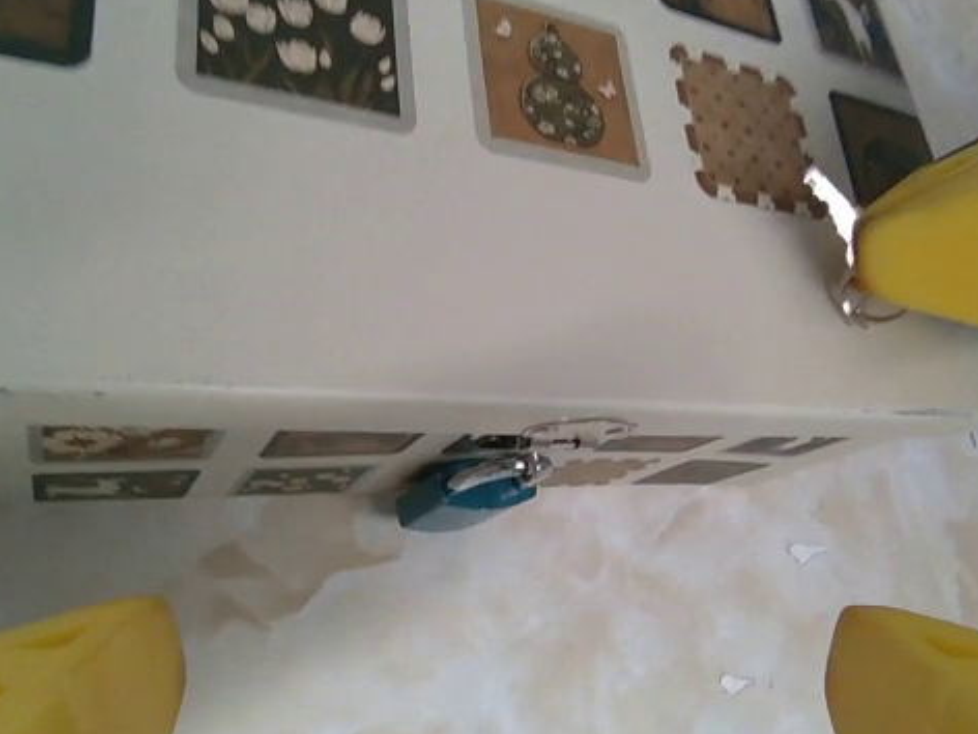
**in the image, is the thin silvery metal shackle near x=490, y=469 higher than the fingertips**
yes

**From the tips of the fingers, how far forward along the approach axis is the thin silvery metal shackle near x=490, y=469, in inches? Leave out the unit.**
2.7

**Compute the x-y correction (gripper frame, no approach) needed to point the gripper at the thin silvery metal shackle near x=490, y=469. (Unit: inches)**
0.1 to the left and 0.9 down

